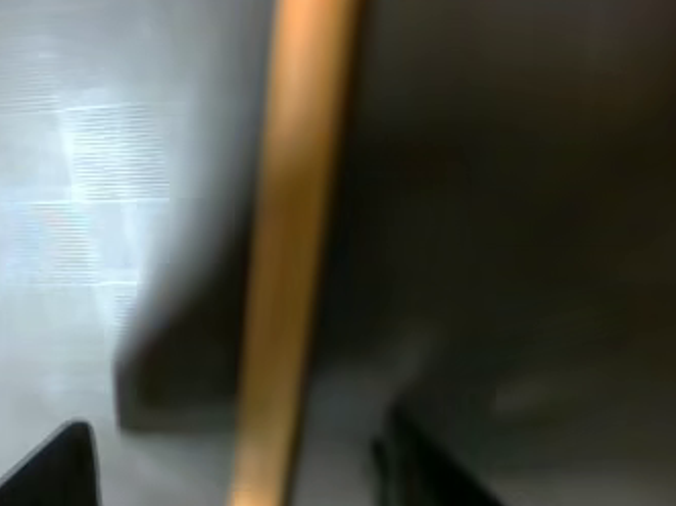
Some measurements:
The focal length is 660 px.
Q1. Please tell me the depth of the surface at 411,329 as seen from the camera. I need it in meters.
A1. 0.091 meters.

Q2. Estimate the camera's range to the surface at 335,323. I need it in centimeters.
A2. 9.1 centimeters.

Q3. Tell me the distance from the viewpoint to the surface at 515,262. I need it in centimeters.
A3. 8.7 centimeters.

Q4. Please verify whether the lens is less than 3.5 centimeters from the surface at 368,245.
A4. No.

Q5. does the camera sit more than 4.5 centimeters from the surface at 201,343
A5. Yes.

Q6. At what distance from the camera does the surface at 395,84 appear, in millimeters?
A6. 78 millimeters.

